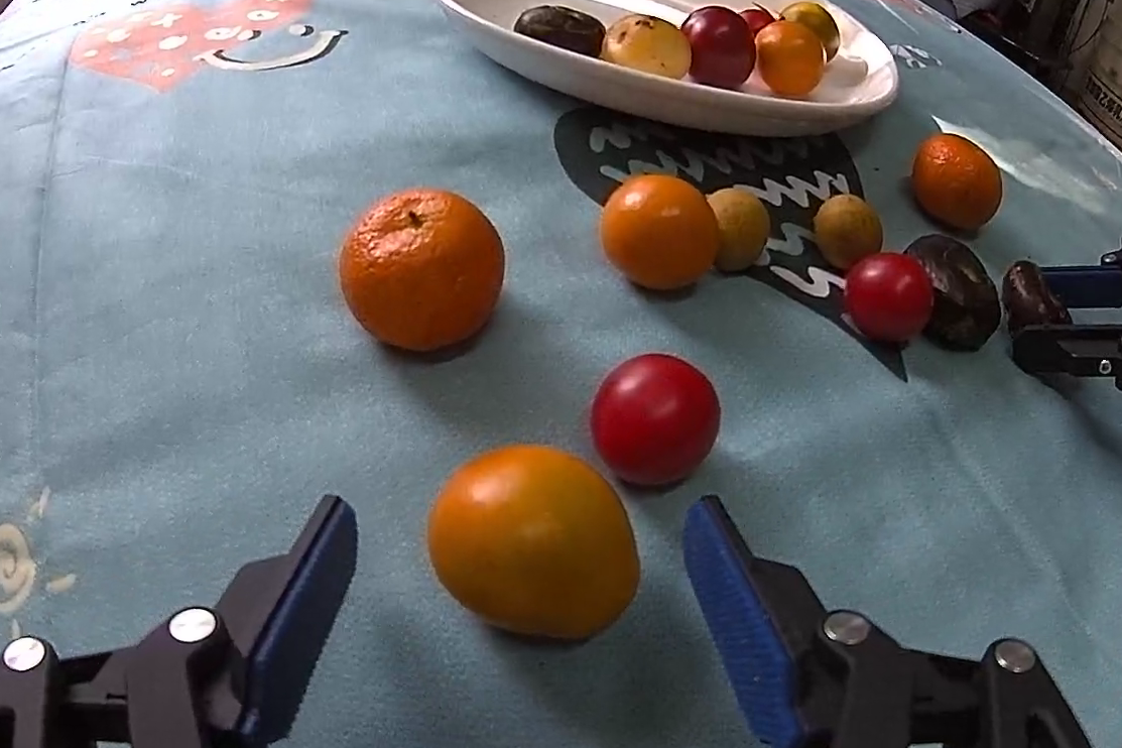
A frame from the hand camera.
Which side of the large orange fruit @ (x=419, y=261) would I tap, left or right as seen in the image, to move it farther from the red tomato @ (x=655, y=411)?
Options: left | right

right

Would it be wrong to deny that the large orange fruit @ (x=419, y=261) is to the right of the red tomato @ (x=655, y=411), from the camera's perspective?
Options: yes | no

no

